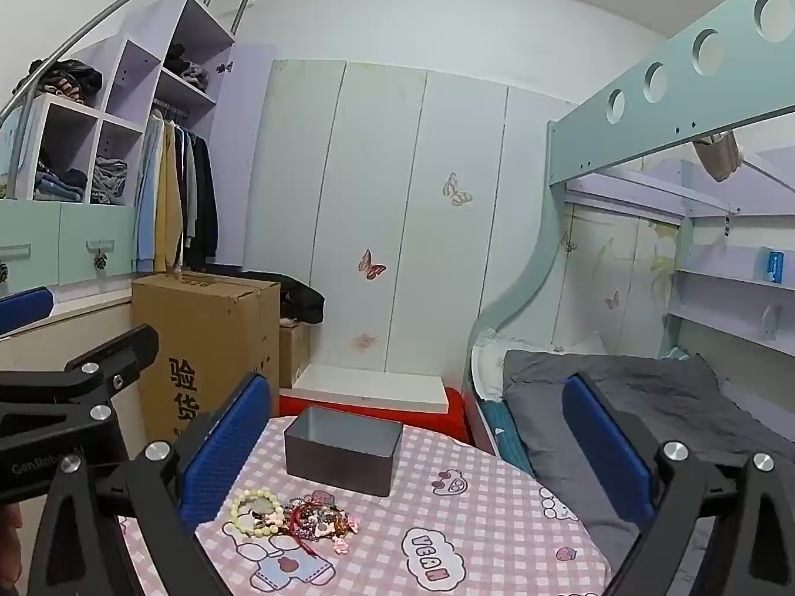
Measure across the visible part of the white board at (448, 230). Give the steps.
True size ≈ 38.2 cm
Edges: (405, 224), (489, 236)
Size in the image = √((489 - 405)² + (236 - 224)²) = 85 px
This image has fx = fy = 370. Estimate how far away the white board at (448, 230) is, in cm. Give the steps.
Distance = focal length × true size / size in the image = 370 × 38.2 / 85 = 166.3 cm
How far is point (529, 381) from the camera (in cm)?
129.7
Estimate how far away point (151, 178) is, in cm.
101.0
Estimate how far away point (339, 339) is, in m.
1.640
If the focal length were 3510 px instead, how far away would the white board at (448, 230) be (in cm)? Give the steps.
Distance = focal length × true size / size in the image = 3510 × 38.2 / 85 = 1577.4 cm
